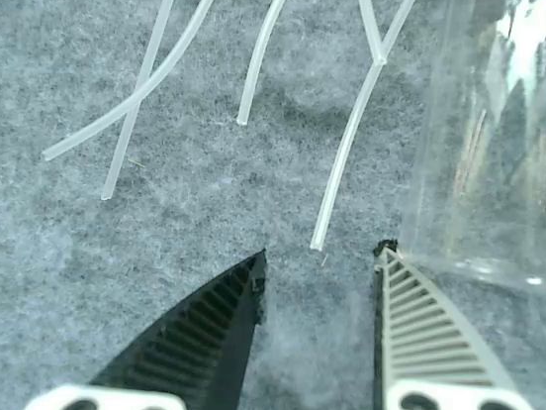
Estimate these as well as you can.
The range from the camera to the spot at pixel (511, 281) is one hundred twenty-five millimetres.
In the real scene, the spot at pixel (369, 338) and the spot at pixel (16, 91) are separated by one hundred forty-one millimetres, point to point.
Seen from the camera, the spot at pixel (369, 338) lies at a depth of one hundred thirty millimetres.
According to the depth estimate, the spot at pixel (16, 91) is one hundred fifty-four millimetres from the camera.
